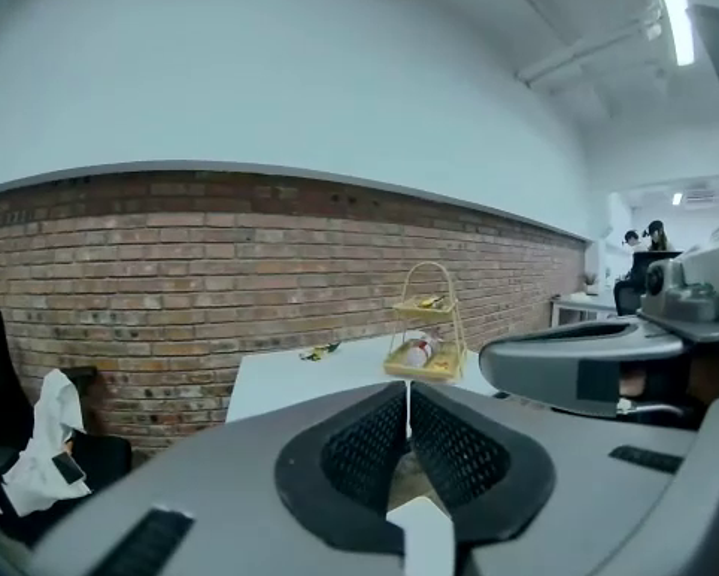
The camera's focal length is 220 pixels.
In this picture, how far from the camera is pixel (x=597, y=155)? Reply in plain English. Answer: Depth: 1618mm.
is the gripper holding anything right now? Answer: doesn't look like it, no object clearly held
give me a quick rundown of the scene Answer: Wide-angle view of an office-like room with a white table against a brick wall that's painted plain above. A two-tier yellow stand with a few items sits on the table, and a small yellow and black object lies near it. There's a chair with white cloth on the left, and people in the background on the right.
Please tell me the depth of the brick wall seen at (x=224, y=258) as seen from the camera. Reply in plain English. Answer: I'd say 788mm.
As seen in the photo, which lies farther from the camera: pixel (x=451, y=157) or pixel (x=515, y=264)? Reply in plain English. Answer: Pixel (x=515, y=264) is farther.
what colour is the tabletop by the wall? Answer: white
